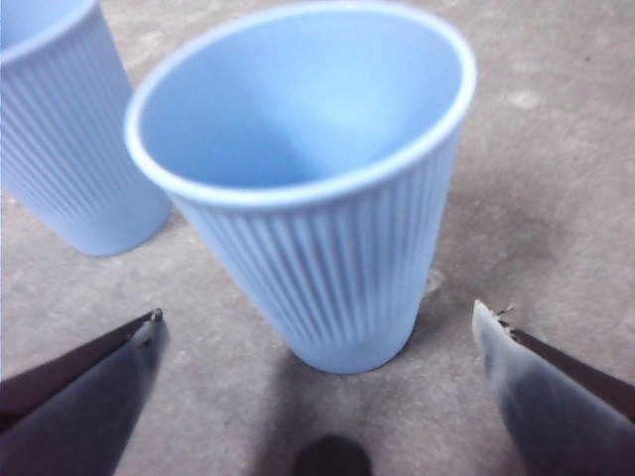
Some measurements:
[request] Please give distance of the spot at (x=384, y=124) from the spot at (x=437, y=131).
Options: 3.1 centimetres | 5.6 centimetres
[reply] 5.6 centimetres
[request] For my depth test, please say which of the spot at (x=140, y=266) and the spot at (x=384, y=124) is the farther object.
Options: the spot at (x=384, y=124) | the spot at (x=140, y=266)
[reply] the spot at (x=140, y=266)
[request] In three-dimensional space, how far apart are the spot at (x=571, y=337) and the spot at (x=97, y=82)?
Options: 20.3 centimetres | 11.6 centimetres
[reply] 20.3 centimetres
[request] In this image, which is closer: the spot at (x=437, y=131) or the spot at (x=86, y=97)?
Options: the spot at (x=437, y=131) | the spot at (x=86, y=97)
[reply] the spot at (x=437, y=131)
